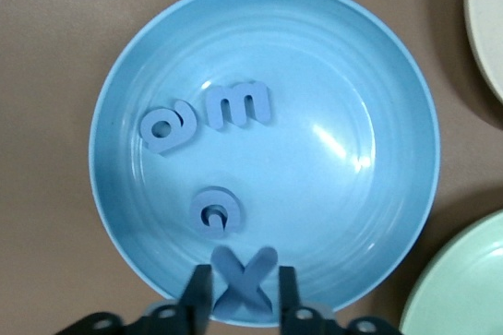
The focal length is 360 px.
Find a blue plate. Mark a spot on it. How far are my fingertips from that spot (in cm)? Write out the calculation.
Where the fingertips would meet: pixel (244, 297), depth ≈ 16.4 cm
Blue plate: pixel (326, 176), depth ≈ 22.3 cm
Ahead = object depth - fingertip depth = 22.3 - 16.4 = 5.9 cm
Right of the fingertips ≈ 4.7 cm
Down from the fingertips ≈ -5.3 cm
Total distance = sqrt(ahead^2 + right^2 + down^2) = sqrt(5.9^2 + 4.7^2 + (-5.3)^2) = 9.2 cm
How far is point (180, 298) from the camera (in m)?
0.131
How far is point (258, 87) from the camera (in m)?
0.206
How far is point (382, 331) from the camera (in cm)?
10.7
